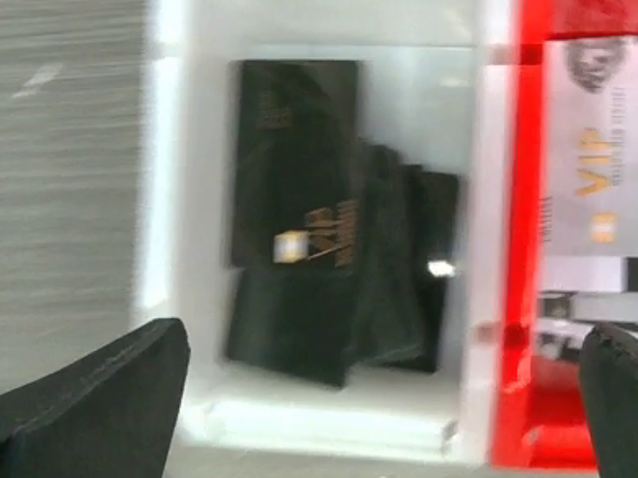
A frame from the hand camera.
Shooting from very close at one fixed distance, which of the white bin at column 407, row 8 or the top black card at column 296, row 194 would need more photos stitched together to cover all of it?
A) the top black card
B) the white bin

B)

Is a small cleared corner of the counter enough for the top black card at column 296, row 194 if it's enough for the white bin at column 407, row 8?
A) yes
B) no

A)

